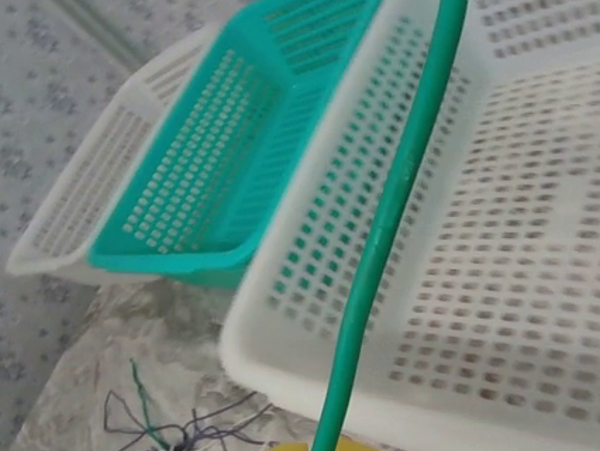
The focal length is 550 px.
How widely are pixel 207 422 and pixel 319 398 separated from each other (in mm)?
232

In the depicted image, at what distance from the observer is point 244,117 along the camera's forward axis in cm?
64.2

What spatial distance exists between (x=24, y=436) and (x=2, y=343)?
0.443ft

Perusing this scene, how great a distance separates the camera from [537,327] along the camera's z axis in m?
0.298

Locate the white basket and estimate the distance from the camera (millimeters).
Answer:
(586, 275), 299 millimeters

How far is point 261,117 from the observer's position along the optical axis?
0.655m

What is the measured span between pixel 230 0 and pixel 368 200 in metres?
0.443

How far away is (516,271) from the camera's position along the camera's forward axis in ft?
1.077

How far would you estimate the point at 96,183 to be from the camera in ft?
2.579

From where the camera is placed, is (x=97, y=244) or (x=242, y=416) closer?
(x=242, y=416)

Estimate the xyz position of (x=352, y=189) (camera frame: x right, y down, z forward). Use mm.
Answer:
(35, -24, 370)

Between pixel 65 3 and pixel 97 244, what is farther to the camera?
pixel 65 3

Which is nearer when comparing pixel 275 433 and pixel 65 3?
pixel 275 433

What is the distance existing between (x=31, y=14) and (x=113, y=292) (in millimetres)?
402

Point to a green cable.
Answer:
(396, 205)

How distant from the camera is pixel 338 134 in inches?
14.63

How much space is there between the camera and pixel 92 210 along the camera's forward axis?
774 mm

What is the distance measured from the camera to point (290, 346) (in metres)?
0.320

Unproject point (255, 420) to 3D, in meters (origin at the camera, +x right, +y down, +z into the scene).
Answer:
(-0.033, 0.147, 0.404)
